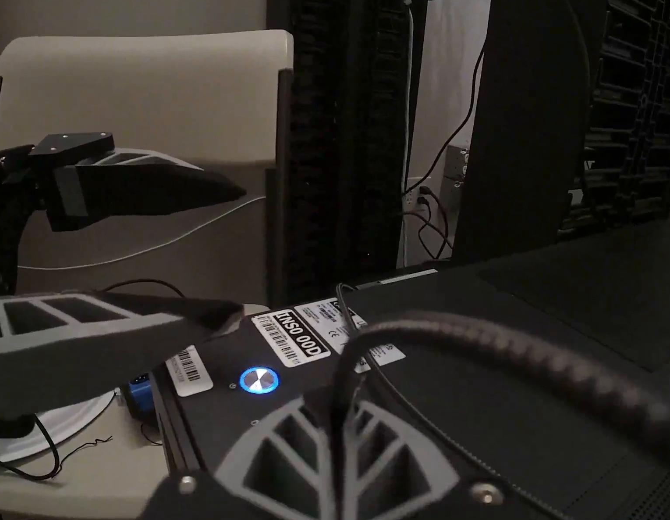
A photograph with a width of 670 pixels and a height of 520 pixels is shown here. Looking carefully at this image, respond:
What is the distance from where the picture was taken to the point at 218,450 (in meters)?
0.153

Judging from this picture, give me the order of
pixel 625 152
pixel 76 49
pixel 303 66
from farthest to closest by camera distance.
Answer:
pixel 303 66 > pixel 76 49 > pixel 625 152

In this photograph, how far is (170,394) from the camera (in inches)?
7.02

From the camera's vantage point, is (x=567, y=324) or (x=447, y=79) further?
(x=447, y=79)

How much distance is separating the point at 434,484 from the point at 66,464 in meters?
0.448

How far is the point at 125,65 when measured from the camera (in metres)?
0.623

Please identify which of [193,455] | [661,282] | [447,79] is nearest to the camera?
[193,455]

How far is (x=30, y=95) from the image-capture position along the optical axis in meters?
0.593

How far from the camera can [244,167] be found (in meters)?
0.655

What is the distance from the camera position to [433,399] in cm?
18.7

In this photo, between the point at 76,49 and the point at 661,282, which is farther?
the point at 76,49

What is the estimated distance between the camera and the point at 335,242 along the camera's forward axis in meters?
1.084

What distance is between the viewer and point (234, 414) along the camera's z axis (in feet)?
0.560

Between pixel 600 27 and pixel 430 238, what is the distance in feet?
3.705

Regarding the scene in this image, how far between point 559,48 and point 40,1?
2.896 feet

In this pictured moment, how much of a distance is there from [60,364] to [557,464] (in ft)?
0.575

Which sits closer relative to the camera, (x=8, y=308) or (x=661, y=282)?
(x=8, y=308)

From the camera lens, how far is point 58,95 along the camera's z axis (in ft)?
1.985

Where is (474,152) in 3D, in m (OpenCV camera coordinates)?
(0.165, -0.130, 0.502)

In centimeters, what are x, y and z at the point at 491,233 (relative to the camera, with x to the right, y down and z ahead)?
(18.6, -3.3, 50.0)

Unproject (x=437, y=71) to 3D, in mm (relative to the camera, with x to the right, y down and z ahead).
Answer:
(310, -577, 1282)

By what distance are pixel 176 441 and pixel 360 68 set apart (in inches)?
36.99

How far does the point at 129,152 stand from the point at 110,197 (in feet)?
0.075
